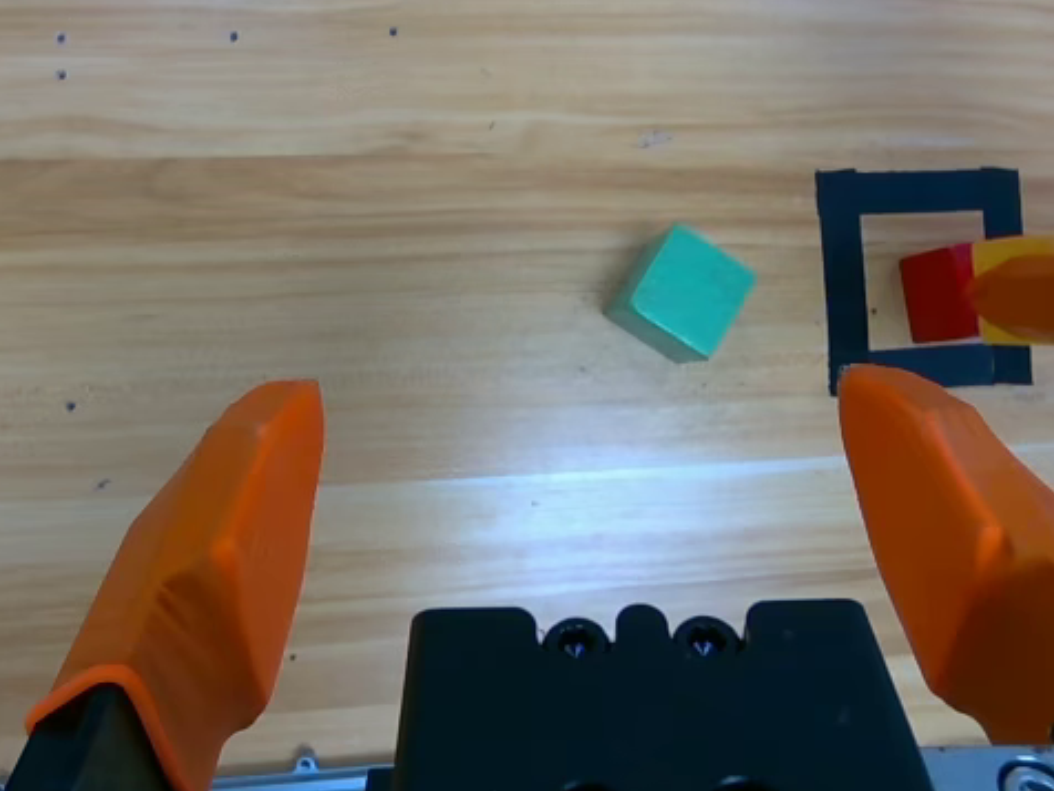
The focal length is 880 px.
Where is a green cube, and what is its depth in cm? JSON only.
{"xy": [683, 293], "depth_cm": 34.5}
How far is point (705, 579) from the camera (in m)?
0.382
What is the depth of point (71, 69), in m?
0.359
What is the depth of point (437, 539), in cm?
36.8
